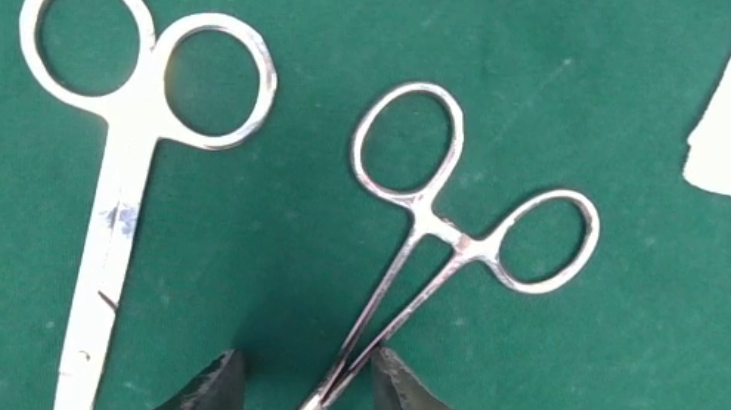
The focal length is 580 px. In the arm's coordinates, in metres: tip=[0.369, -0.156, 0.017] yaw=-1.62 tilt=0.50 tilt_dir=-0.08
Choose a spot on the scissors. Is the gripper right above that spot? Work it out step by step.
Scissors: pixel (136, 111)
Going straight down, the gripper lands at: (310, 356)
Error right in the picture ≈ -0.037 m
Error up in the picture ≈ 0.061 m
Picture right, in the arm's axes = (cos(yaw), sin(yaw)) = (cos(-1.62), sin(-1.62)) = (-0.049, -0.999)
Picture up, in the arm's axes = (-sin(yaw), cos(yaw)) = (0.999, -0.049)
Move = error right × picture right + error up × picture up = -0.037 × (-0.049, -0.999) + 0.061 × (0.999, -0.049) = (0.063, 0.034) m
New position = tip + move = (0.369, -0.156) + (0.063, 0.034) = (0.432, -0.122) m
Length of the move = √(0.063² + 0.034²) = 0.072 m
Lined up (within 0.02 m)? 0.072 ≥ 0.02, so no
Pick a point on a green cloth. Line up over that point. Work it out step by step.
Green cloth: pixel (662, 362)
Going straight down, the gripper lands at: (310, 356)
Error right in the picture ≈ 0.096 m
Error up in the picture ≈ -0.004 m
Picture right, in the arm's axes = (cos(yaw), sin(yaw)) = (cos(-1.62), sin(-1.62)) = (-0.049, -0.999)
Picture up, in the arm's axes = (-sin(yaw), cos(yaw)) = (0.999, -0.049)
Move = error right × picture right + error up × picture up = 0.096 × (-0.049, -0.999) + (-0.004) × (0.999, -0.049) = (-0.009, -0.096) m
New position = tip + move = (0.369, -0.156) + (-0.009, -0.096) = (0.360, -0.252) m
Length of the move = √((-0.009)² + (-0.096)²) = 0.096 m
Lined up already (within 0.02 m)? 0.096 ≥ 0.02, so no
